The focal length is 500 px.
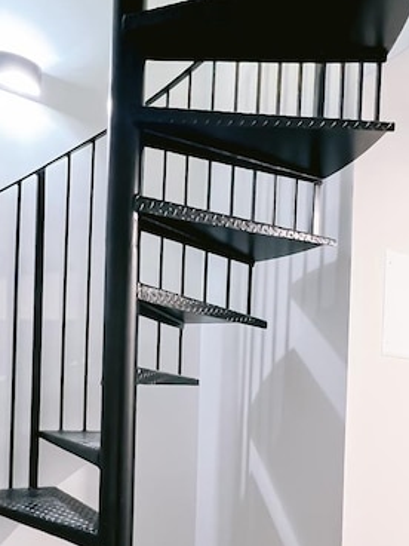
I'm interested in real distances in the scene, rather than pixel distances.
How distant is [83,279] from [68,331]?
0.25 metres

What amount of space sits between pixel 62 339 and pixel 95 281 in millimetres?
313

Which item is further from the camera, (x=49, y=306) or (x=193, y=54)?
(x=49, y=306)

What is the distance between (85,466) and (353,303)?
134 centimetres

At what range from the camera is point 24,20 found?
8.28ft

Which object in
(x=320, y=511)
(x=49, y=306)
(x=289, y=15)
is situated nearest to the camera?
(x=289, y=15)

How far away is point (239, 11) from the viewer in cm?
148

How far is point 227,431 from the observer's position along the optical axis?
93.1 inches

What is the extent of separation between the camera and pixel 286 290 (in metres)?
2.18

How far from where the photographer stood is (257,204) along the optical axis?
2.43 metres

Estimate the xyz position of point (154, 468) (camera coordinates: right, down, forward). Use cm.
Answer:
(-25, 99, 236)

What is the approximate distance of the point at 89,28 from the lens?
2.67 metres

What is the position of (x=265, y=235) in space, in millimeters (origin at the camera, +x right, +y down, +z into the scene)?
(187, -89, 1670)

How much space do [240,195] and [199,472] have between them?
54.5 inches

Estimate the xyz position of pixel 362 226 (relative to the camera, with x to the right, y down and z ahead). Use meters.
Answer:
(0.57, -0.13, 1.97)

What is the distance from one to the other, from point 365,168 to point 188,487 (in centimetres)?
166

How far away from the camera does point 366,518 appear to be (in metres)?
1.73

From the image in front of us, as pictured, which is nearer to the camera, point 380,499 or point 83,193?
point 380,499

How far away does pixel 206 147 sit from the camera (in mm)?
1724

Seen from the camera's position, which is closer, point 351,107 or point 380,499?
point 380,499

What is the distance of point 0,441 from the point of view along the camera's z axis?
1.97 meters

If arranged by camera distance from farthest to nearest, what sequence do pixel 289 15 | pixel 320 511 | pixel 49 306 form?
pixel 49 306
pixel 320 511
pixel 289 15

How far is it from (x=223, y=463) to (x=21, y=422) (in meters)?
0.99
